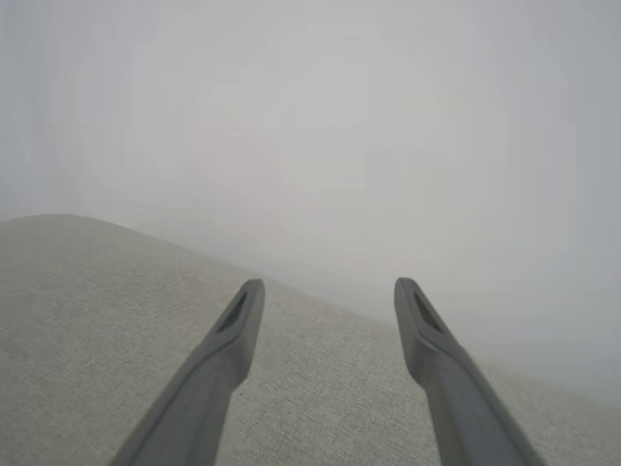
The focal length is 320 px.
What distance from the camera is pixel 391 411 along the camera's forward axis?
0.787ft

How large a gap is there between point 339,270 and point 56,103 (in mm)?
690

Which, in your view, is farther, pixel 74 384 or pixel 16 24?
pixel 16 24

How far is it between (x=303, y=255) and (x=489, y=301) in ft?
0.916

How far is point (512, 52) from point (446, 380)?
384mm

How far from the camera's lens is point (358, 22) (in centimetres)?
37.6

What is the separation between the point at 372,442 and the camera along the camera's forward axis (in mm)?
217

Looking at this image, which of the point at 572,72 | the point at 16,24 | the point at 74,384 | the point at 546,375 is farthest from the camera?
the point at 16,24

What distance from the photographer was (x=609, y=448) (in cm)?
23.2

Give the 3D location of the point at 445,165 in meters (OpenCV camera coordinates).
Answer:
(0.167, -0.083, 0.389)

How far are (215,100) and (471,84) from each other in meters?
0.360

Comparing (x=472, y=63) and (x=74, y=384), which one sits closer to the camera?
(x=74, y=384)

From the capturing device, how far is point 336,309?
36.0cm

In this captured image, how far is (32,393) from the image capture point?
0.226m

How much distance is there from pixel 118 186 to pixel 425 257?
2.019 feet

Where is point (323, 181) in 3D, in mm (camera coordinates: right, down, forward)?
(20, -75, 466)

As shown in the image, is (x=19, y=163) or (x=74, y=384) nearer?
(x=74, y=384)

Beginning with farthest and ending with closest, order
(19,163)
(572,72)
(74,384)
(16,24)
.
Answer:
(19,163), (16,24), (572,72), (74,384)

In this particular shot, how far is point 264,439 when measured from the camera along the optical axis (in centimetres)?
21.0

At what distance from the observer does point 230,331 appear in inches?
3.63

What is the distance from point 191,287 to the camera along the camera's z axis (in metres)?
0.364

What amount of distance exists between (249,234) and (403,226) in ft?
0.864

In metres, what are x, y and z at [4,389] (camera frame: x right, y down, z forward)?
(-0.220, 0.113, 0.228)
